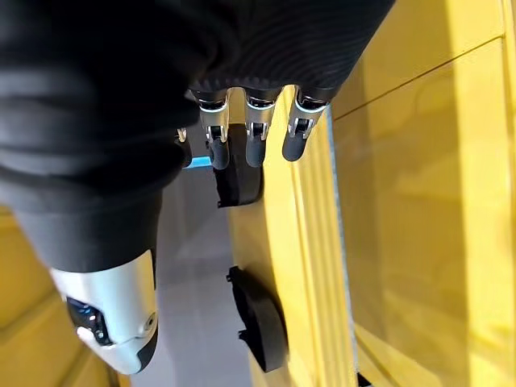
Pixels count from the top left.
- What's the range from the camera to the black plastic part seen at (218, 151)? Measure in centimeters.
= 17.1
